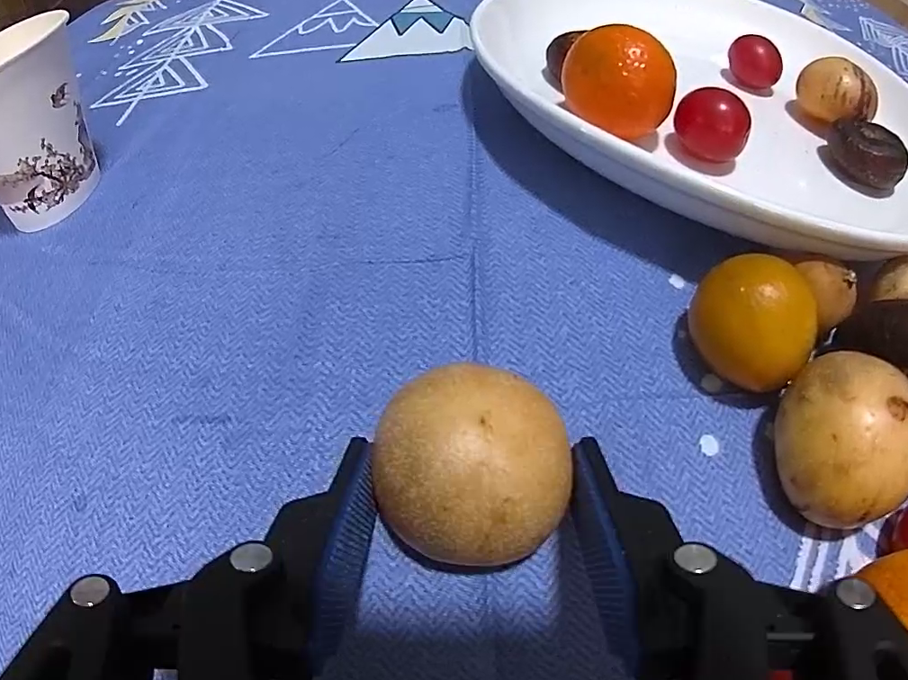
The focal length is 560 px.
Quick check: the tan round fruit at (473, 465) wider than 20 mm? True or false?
True
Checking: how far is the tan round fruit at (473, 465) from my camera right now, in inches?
Approx. 4.0 in
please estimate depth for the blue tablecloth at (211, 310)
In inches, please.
Approx. 6.5 in
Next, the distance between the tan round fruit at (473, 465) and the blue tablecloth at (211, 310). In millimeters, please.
Approx. 109 mm
